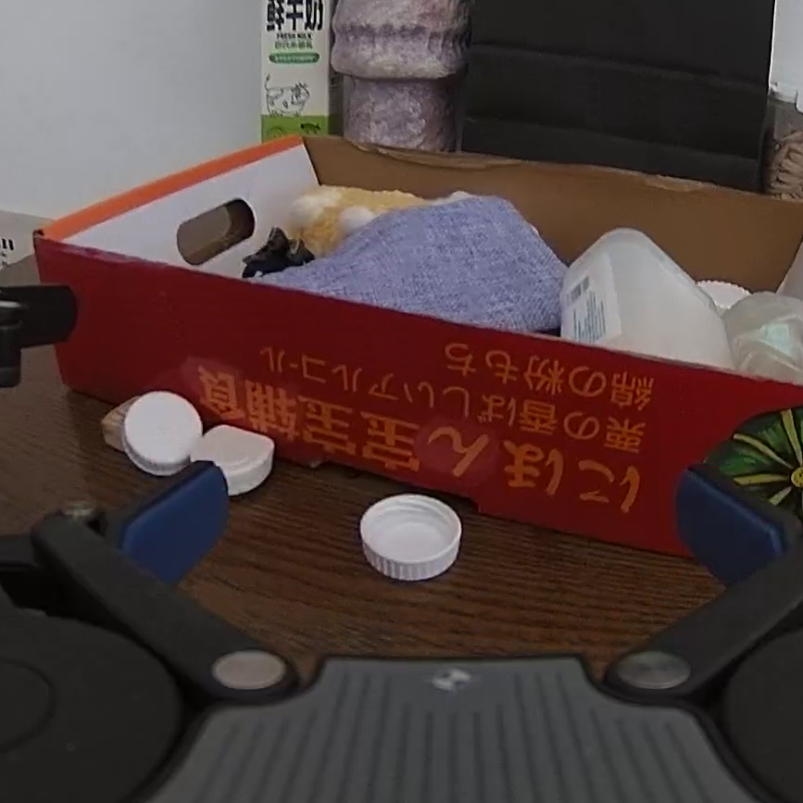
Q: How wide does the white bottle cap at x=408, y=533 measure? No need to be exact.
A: Around 3 centimeters
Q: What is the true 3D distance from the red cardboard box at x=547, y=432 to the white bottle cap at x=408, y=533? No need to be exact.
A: Around 5 centimeters
